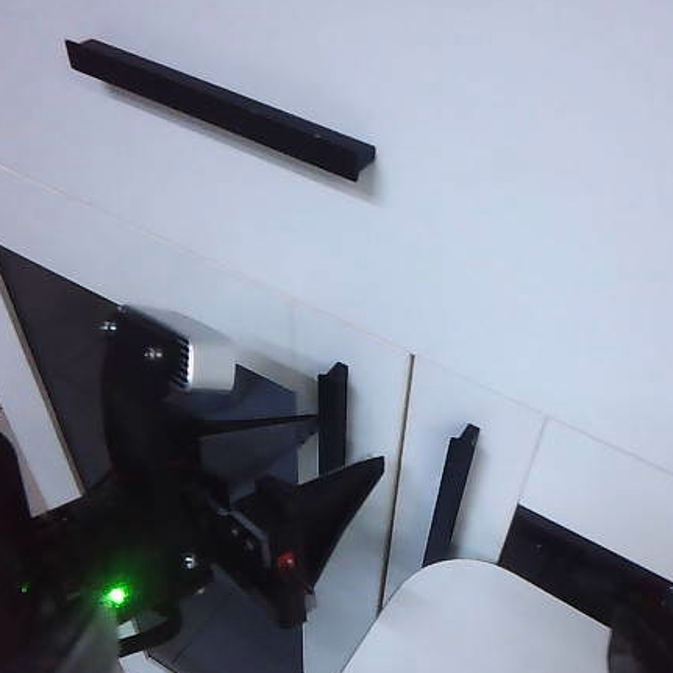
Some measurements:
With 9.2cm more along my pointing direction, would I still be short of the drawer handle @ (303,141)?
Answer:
Yes.
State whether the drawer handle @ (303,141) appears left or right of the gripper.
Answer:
Left, judging by the image.
